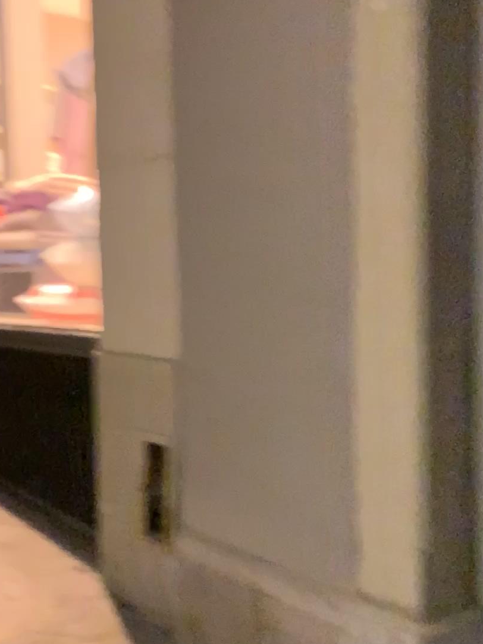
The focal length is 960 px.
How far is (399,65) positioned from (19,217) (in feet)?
7.05

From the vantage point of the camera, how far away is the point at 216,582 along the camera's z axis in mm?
2298

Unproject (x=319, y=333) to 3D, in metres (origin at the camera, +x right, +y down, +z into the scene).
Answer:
(0.17, 0.02, 2.05)

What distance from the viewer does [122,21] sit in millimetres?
2502

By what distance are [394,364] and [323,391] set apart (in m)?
0.19

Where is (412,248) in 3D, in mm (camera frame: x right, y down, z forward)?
(336, -144, 1886)

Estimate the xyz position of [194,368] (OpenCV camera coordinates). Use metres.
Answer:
(-0.12, 0.12, 2.41)

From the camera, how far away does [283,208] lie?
2.12 m

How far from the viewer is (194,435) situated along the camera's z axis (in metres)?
2.45

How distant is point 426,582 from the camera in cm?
190

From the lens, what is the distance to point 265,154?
2175 millimetres

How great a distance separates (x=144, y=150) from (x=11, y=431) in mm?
1601

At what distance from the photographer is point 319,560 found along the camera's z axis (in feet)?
6.83

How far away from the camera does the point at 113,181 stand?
8.34ft

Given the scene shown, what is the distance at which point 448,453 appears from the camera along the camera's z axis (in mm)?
1857
